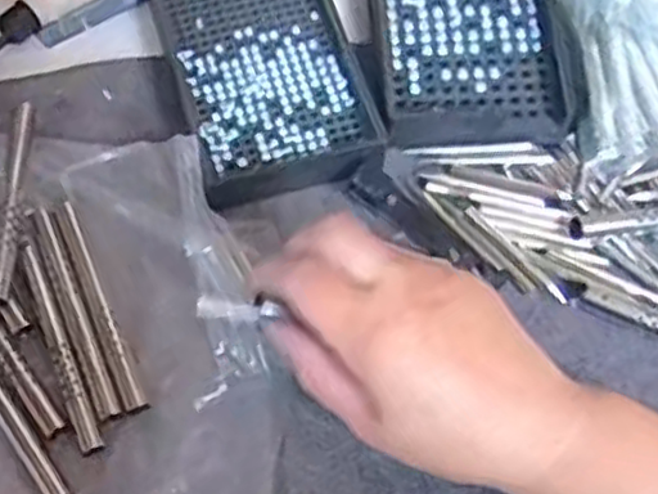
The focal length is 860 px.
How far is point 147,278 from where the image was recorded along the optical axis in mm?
398

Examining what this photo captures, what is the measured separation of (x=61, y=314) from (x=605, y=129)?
0.900 ft

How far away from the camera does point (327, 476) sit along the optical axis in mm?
362

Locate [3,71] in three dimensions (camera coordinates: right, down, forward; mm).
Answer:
(-173, -93, 447)

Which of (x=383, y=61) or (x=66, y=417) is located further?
(x=383, y=61)

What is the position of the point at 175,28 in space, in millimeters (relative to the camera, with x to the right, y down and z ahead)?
(-82, -112, 456)

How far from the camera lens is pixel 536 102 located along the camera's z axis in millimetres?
449

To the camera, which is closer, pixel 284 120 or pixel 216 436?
pixel 216 436

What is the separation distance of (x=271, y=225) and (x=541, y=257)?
5.01 inches

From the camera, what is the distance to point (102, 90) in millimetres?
451

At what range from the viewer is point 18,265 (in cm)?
38.7

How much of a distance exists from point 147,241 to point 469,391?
17.7cm

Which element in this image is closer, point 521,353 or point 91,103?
point 521,353

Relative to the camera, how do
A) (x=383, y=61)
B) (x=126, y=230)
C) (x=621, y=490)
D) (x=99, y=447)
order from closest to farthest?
(x=621, y=490)
(x=99, y=447)
(x=126, y=230)
(x=383, y=61)

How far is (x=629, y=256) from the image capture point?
42.7cm

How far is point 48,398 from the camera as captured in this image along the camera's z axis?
360 millimetres

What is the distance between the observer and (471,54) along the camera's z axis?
1.510 feet

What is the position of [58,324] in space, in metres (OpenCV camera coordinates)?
(-0.124, 0.035, 0.376)

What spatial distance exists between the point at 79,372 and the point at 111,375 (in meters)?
0.015

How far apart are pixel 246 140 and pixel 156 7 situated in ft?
0.315

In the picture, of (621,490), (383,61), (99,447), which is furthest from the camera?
(383,61)

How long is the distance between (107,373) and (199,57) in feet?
0.573

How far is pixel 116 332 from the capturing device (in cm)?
37.8
